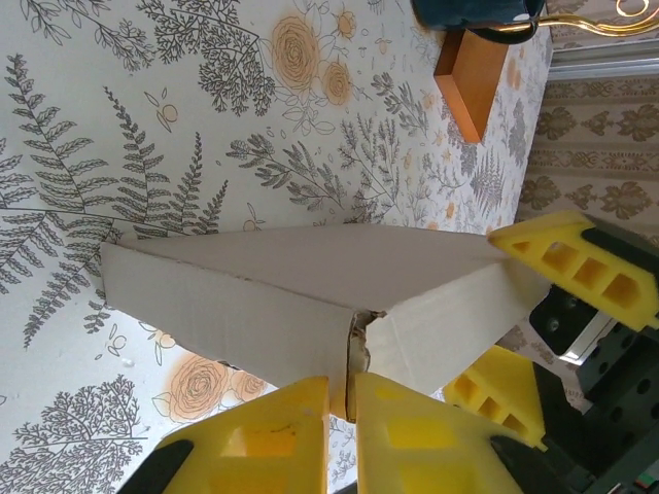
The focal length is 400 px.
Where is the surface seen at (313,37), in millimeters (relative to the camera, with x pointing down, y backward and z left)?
(-127, -241, 12)

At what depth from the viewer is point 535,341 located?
70.2 centimetres

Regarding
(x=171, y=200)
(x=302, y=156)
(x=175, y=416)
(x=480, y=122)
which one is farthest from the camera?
(x=480, y=122)

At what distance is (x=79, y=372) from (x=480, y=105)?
433 mm

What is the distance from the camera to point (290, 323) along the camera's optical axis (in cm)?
10.5

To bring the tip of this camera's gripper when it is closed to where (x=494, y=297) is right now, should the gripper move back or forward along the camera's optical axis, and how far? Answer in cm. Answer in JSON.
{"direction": "forward", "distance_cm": 6.0}

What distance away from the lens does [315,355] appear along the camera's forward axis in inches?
3.95

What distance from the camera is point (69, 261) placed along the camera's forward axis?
0.513ft

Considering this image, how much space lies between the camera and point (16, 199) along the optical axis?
0.139 m

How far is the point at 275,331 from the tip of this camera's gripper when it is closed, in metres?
0.026

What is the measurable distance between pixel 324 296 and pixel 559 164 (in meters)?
0.801

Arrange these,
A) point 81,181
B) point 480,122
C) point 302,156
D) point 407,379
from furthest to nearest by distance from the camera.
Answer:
point 480,122 > point 302,156 > point 81,181 > point 407,379

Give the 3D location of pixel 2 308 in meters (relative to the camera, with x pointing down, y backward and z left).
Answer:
(0.022, -0.142, 0.118)

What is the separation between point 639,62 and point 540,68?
0.172 metres

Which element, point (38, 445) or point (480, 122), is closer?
point (38, 445)

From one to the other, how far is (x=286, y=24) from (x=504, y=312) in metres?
0.189

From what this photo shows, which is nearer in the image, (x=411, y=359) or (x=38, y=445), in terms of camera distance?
(x=411, y=359)

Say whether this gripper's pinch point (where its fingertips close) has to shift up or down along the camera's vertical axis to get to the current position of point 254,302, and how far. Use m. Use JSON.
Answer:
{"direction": "up", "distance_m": 0.019}

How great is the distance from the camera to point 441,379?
0.411 ft

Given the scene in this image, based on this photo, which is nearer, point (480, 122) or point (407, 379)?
point (407, 379)

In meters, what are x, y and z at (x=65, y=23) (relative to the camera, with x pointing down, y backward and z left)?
(-0.080, -0.142, 0.096)

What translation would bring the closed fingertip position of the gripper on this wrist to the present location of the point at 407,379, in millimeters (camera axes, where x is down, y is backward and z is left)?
(1, -14, -18)

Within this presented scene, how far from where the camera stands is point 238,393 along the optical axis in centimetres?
24.3

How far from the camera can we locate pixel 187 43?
0.179 meters

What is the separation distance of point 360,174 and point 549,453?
0.703ft

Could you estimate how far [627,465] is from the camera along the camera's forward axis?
14.3 centimetres

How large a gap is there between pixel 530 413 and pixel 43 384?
19.8 cm
